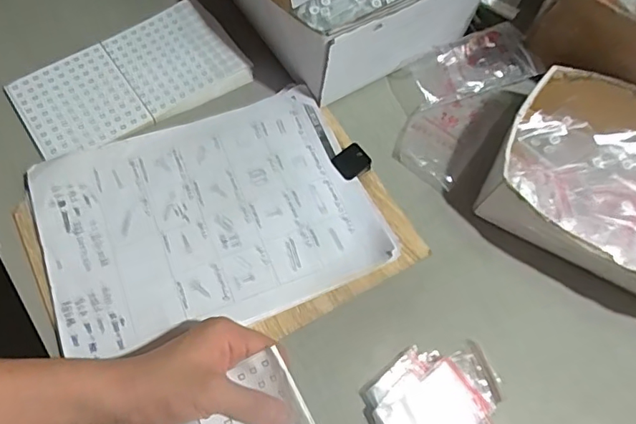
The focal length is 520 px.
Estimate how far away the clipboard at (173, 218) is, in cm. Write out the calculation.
Endpoints: (38, 287), (385, 187)
Physical span ~ 33.5 cm
Apparent span = sqrt((385 - 38)**2 + (287 - 187)**2) = 361 px
Depth = focal length * physical span / apparent span = 520 * 33.5 / 361 = 48.3 cm
